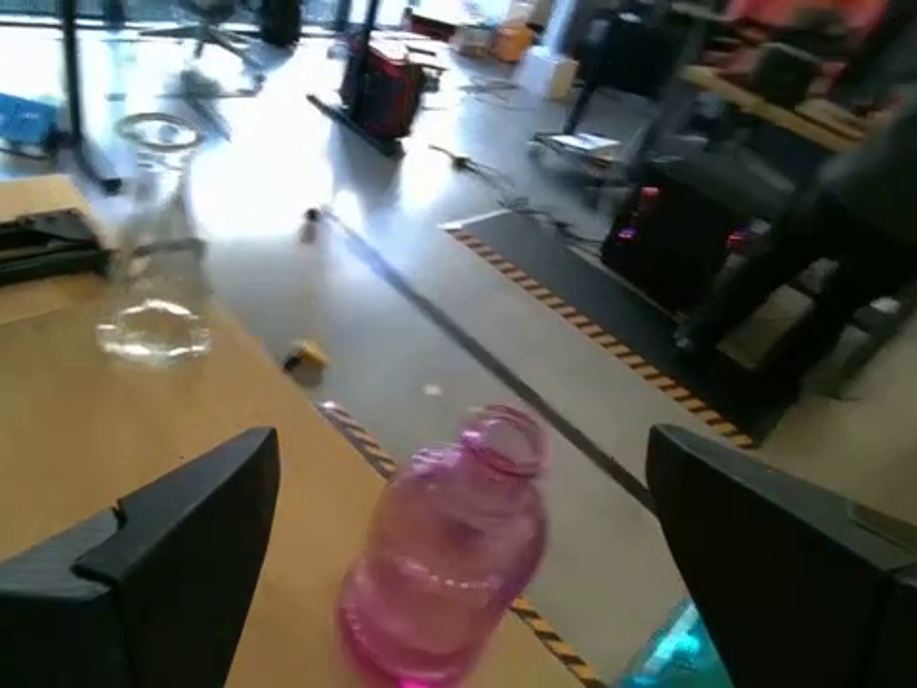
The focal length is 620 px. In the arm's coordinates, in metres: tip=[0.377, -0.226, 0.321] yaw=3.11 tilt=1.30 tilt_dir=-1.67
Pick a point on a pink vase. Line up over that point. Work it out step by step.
Pink vase: at (442, 572)
Spot straight below the gripper: below the image
Gap right in the image: about 0.026 m
Gap up in the image: about 0.043 m
Image right, in the arm's axes = (cos(yaw), sin(yaw)) = (cos(3.11), sin(3.11)) = (-1.000, 0.032)
Image up, in the arm's axes = (-sin(yaw), cos(yaw)) = (-0.032, -1.000)
Move = gap right * image right + gap up * image up = 0.026 * (-1.000, 0.032) + 0.043 * (-0.032, -1.000) = (-0.027, -0.042) m
Goal = tip + move = (0.377, -0.226) + (-0.027, -0.042) = (0.350, -0.268) m
Length of the move = sqrt((-0.027)^2 + (-0.042)^2) = 0.050 m
Lined up before the move (within 0.02 m)? 0.050 >= 0.02, so no
